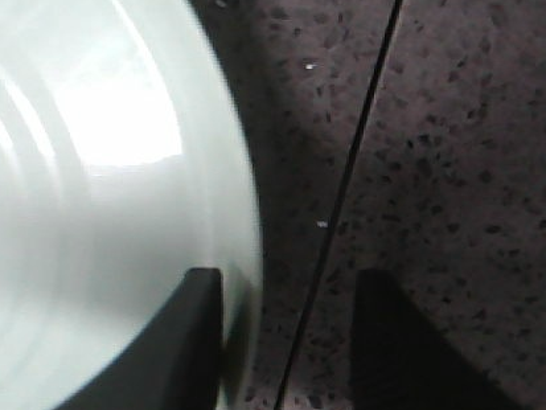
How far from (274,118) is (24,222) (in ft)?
0.171

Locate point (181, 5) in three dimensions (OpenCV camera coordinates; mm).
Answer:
(-16, -35, 112)

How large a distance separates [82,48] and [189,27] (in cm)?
2.0

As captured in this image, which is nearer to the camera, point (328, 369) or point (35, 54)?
point (35, 54)

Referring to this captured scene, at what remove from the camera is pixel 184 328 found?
0.094 metres

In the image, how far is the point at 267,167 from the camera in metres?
0.129

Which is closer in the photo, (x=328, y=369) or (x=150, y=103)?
(x=150, y=103)

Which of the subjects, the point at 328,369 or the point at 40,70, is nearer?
the point at 40,70

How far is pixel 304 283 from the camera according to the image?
0.444 feet

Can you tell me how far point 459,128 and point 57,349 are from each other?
0.298 feet

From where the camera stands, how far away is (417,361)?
0.284 ft

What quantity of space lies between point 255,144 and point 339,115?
0.017 meters

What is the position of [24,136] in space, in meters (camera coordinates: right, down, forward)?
(-0.047, -0.013, 0.124)

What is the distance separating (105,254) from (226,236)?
26 mm

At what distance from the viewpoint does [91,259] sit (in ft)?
0.426

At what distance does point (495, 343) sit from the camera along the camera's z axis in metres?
0.136

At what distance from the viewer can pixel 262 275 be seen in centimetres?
13.5

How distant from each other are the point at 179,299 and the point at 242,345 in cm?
2.4

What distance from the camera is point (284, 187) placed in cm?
13.0

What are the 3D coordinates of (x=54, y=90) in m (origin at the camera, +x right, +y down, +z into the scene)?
(-0.040, -0.021, 0.121)

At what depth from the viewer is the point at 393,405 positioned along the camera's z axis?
87 mm
